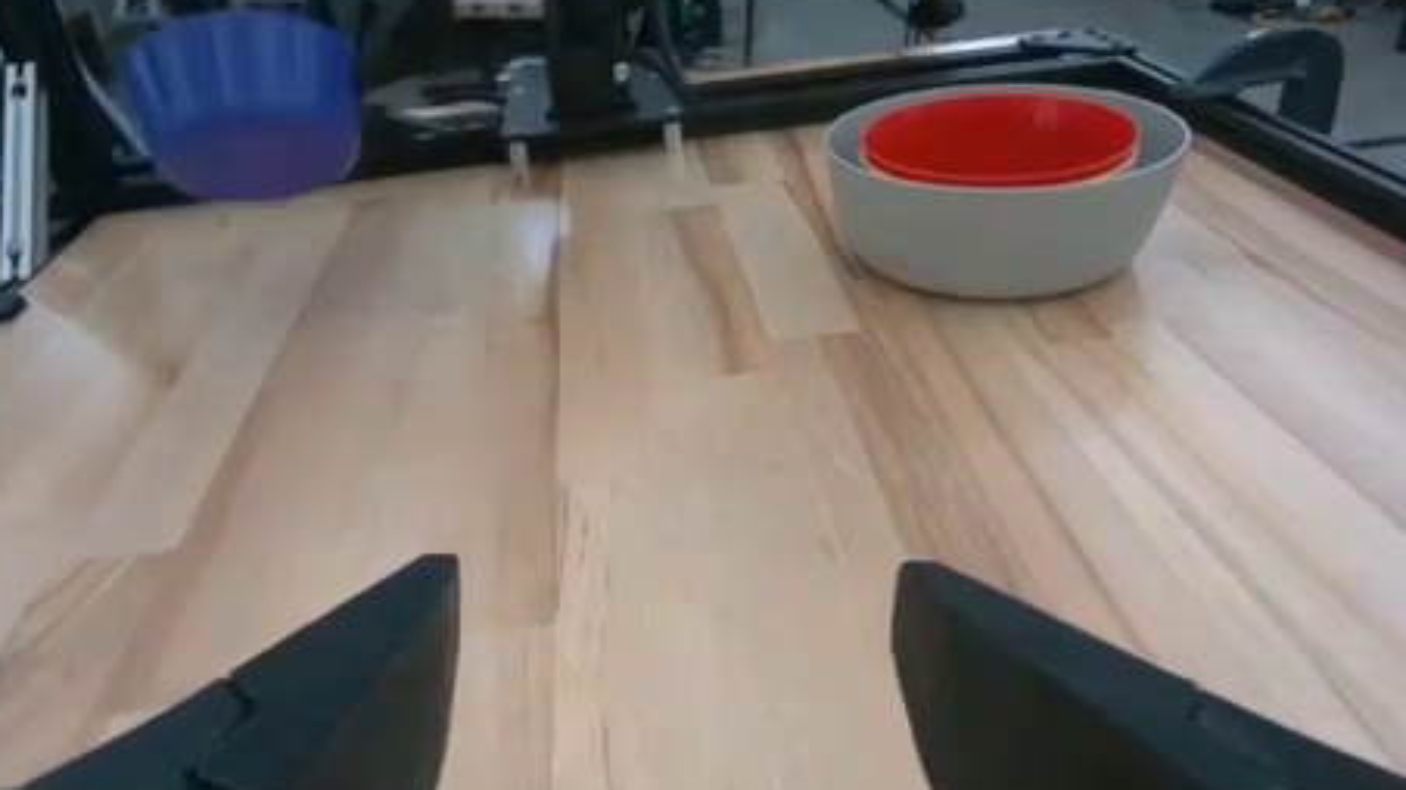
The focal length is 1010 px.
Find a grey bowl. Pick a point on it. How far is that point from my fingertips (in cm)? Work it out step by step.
Where the fingertips would meet: pixel (701, 595), depth ≈ 10.9 cm
Grey bowl: pixel (1000, 200), depth ≈ 41.6 cm
Forward = object depth - fingertip depth = 41.6 - 10.9 = 30.7 cm
Right of the fingertips ≈ 15.4 cm
Down from the fingertips ≈ -11.0 cm
Distance = √(forward² + right² + down²) = √(30.7² + 15.4² + (-11.0)²) = 36.1 cm
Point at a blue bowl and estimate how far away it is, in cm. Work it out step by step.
Position in the image: (250, 97)
Edge pixels: (125, 105), (359, 105)
Size in pixels = 359 - 125 = 234 px
Real size ≈ 10.2 cm
Distance from the camera = focal length · real size / size in pixels = 1010 · 10.2 / 234 = 44.0 cm
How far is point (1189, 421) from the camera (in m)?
0.363
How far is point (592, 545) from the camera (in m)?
0.340
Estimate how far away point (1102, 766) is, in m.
0.070
